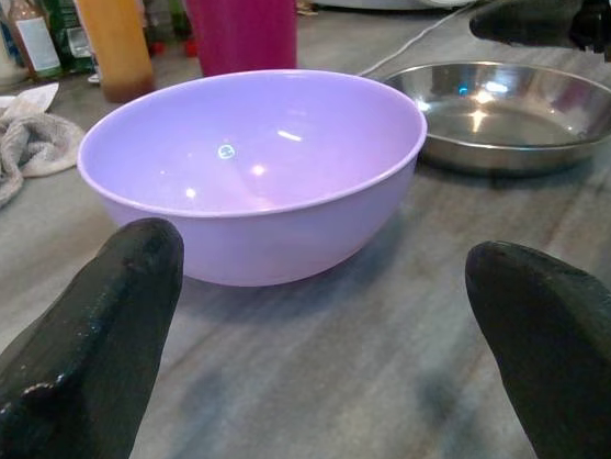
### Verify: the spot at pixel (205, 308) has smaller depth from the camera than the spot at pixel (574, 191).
Yes.

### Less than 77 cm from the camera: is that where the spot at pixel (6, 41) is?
Yes.

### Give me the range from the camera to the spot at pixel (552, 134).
That's 29.1 cm.

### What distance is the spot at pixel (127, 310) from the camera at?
It's roughly 6.7 cm from the lens.

